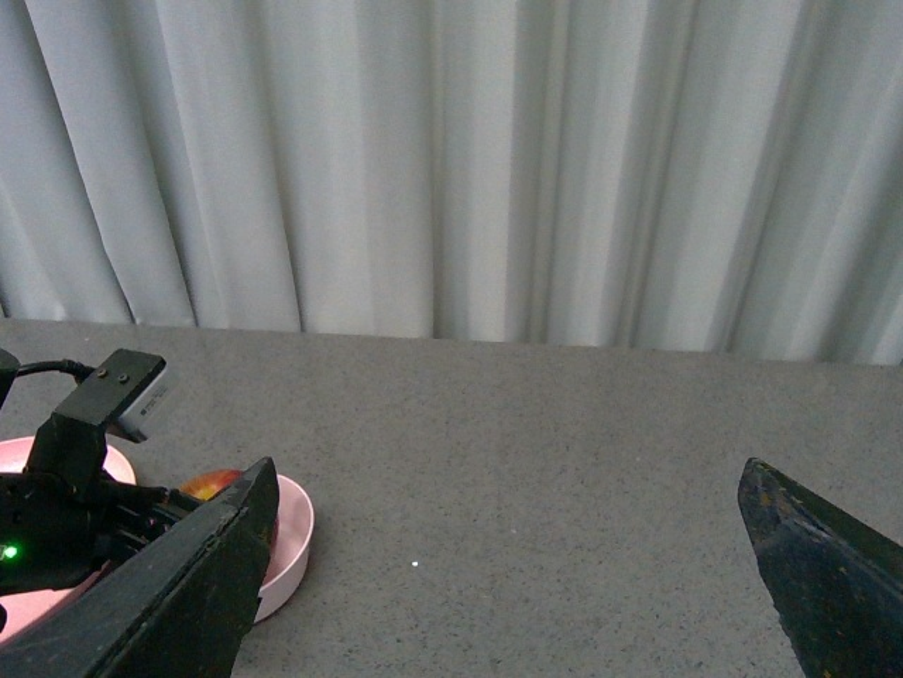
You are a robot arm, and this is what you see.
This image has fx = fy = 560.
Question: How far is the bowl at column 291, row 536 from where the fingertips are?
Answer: ~378 mm

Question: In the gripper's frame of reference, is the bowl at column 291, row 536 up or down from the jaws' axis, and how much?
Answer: down 274 mm

